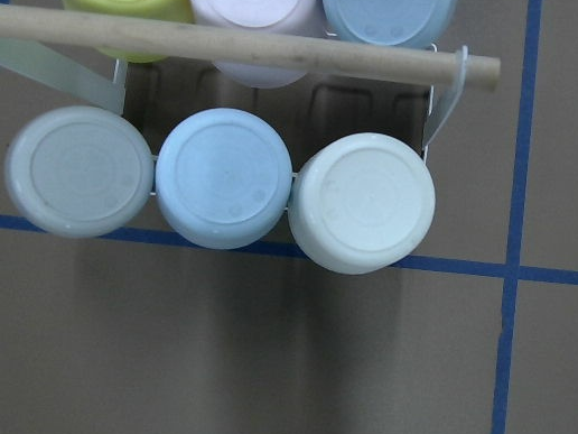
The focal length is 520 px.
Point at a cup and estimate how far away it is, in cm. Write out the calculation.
Pixel: (362, 204)
Edge pixels: (331, 143), (390, 263)
Apparent span = √((390 - 331)² + (263 - 143)²) = 134 px
True span ≈ 5.7 cm
Depth = focal length × true span / apparent span = 520 × 5.7 / 134 = 22.1 cm
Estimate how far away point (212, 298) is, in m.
0.375
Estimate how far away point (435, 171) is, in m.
0.377
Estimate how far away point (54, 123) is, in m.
0.222
